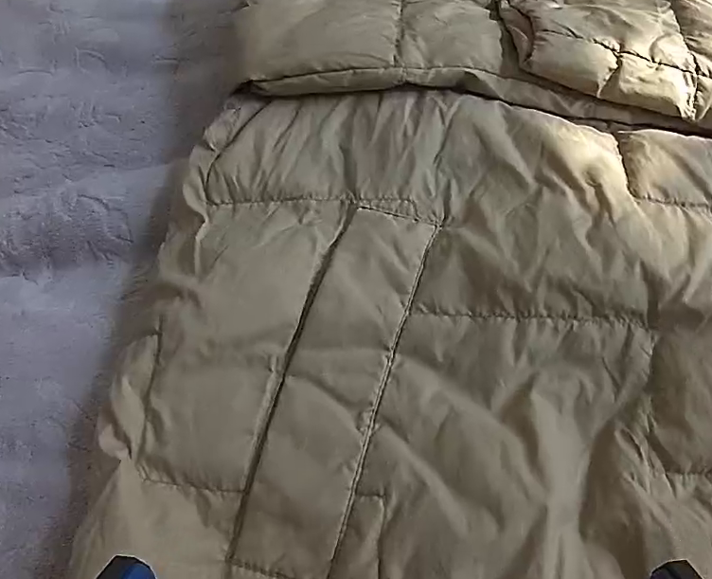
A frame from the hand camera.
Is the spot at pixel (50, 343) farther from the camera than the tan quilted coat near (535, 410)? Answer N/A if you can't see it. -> Yes
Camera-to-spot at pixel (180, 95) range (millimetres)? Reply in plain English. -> Approximately 319mm.
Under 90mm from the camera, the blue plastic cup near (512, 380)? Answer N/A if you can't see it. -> N/A
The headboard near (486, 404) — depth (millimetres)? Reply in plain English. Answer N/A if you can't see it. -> N/A
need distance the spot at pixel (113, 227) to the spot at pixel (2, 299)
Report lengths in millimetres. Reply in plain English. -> It comes to 71mm.
